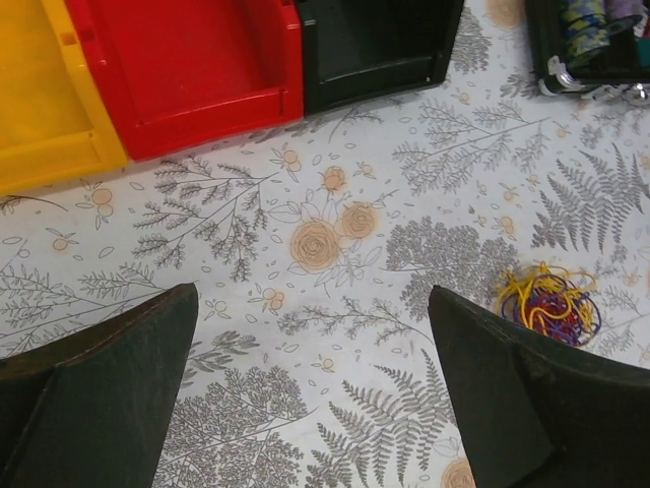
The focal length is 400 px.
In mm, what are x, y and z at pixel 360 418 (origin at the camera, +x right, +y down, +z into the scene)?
(34, 135, 315)

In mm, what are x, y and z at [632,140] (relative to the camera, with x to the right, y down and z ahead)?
(318, -108, 397)

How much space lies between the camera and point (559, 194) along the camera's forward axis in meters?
0.37

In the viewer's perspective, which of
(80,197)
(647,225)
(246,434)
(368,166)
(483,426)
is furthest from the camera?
(647,225)

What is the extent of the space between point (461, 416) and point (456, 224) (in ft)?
0.82

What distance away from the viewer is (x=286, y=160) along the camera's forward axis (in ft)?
1.02

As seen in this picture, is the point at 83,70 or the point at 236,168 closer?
the point at 83,70

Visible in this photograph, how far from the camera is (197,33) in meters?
0.30

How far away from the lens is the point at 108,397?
87mm

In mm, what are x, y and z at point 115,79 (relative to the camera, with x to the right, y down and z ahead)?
(-111, -93, 218)

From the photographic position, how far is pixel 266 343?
300 mm

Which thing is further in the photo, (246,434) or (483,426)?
(246,434)

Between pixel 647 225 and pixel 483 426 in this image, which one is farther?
pixel 647 225

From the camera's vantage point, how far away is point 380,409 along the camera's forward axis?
1.049 ft

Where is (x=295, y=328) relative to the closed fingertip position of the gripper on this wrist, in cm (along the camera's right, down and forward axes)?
(-1.5, 4.4, 15.6)

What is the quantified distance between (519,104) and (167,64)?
1.007 feet

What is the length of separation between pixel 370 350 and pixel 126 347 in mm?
248

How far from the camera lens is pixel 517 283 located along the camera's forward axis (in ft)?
1.16

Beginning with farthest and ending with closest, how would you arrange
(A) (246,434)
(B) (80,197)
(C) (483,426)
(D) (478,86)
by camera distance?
(D) (478,86), (A) (246,434), (B) (80,197), (C) (483,426)

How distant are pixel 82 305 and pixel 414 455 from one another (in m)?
0.28

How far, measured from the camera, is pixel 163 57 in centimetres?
28.9

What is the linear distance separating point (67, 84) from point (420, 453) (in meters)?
0.39

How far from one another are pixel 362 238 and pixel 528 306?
0.16 metres

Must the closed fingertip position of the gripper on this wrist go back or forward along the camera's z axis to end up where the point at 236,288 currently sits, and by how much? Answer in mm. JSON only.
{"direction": "forward", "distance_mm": 147}

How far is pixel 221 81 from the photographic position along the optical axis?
298 millimetres

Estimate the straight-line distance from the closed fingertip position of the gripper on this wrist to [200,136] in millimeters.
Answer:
164

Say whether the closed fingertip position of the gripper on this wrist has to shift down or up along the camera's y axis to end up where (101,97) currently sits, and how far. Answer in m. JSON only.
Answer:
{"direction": "up", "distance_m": 0.102}
